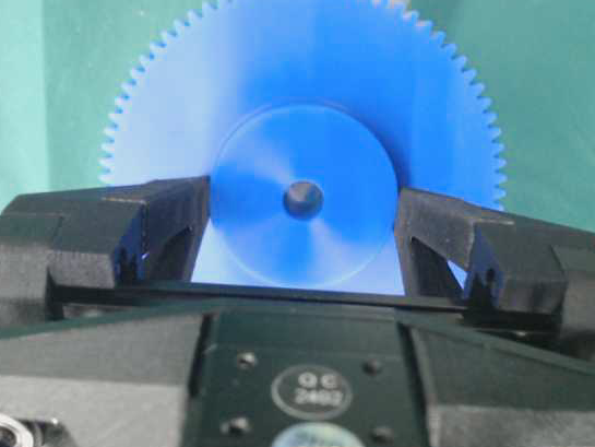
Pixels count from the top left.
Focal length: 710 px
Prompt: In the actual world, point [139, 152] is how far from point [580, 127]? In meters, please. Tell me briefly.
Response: approx 0.204 m

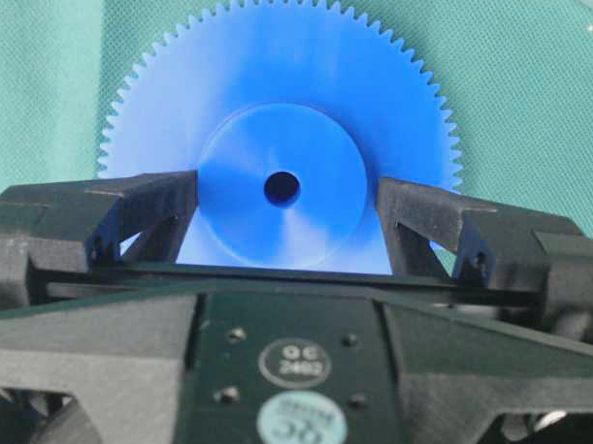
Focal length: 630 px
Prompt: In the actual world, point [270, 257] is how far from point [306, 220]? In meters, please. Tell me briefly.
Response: approx 0.016 m

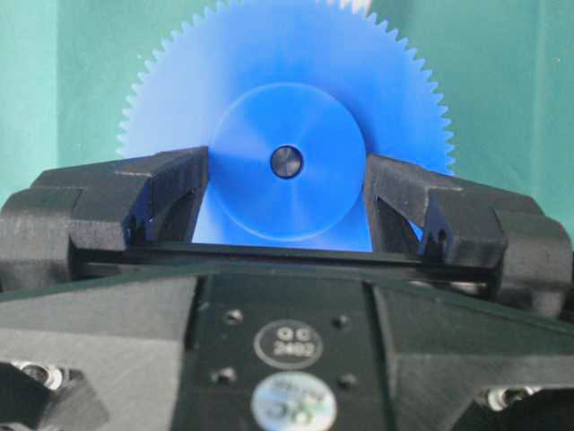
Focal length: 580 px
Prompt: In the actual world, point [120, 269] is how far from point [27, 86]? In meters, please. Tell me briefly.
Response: approx 0.199 m

